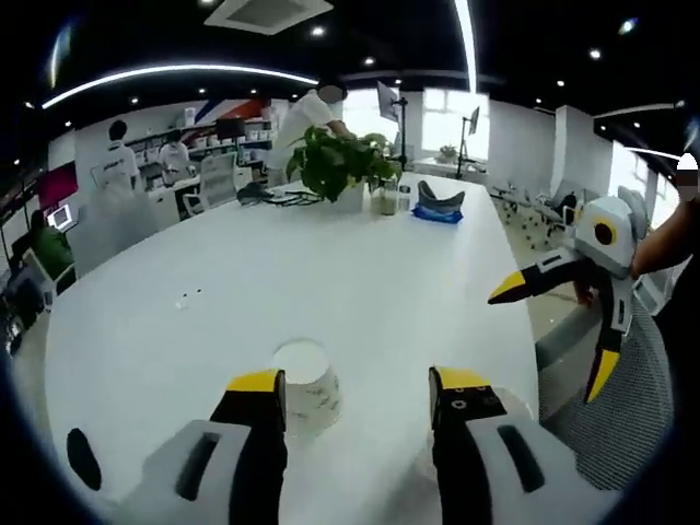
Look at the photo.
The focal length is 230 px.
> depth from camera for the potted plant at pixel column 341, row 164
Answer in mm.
Approximately 647 mm.
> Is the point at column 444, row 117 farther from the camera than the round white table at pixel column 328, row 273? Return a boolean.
True
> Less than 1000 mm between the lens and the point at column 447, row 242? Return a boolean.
True
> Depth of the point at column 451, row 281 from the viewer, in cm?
Approximately 43.5 cm.
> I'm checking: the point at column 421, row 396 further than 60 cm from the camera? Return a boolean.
False
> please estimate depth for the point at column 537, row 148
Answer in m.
Approximately 3.591 m.
